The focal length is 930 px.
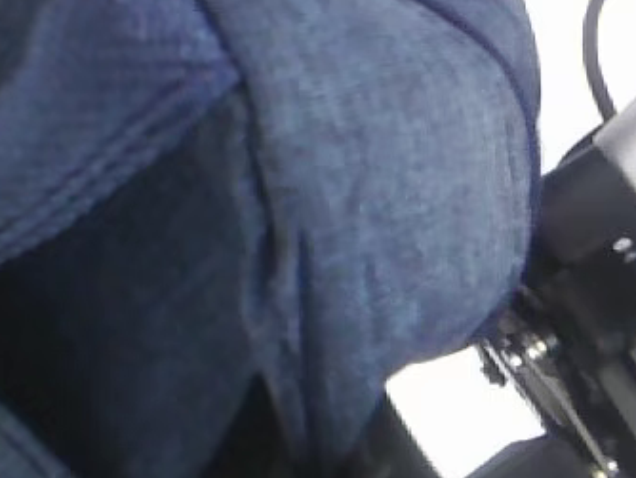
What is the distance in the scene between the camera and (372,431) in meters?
0.099

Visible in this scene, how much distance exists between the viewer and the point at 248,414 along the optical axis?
4.10 inches

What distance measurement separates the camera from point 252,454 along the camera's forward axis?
0.095 meters

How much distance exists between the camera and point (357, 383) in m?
0.095
